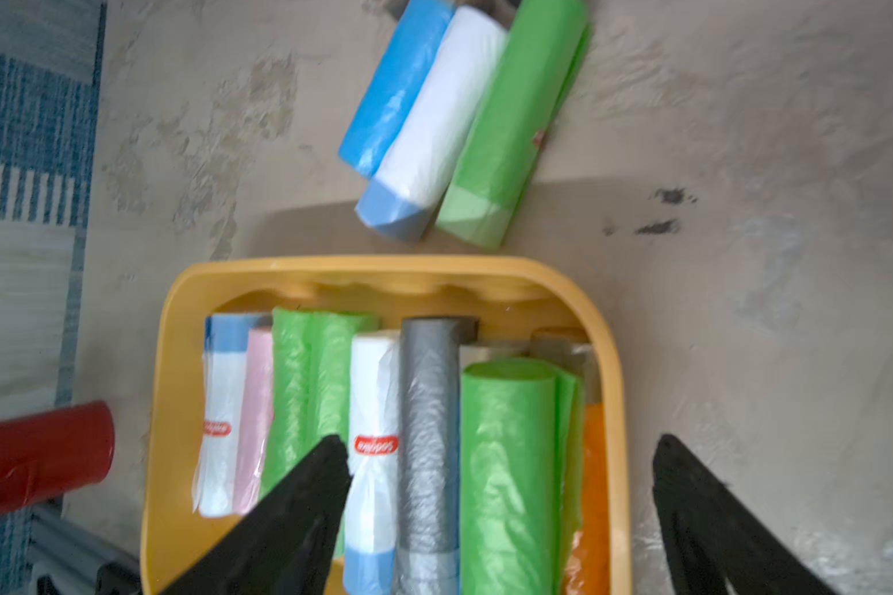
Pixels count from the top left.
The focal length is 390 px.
Let me know if the blue roll located at (x=419, y=33) or the plain grey roll located at (x=427, y=550) is nearer to the fingertips.
Answer: the plain grey roll
What's the z-distance of the green roll located at (x=549, y=33) from the camera?
Answer: 22.7 cm
Can you tell me how I should move the hand, sideways, vertically and forward or back, to get to the white roll located at (x=411, y=180)?
Answer: 6.0 cm to the left / 1.0 cm up / 18.7 cm forward
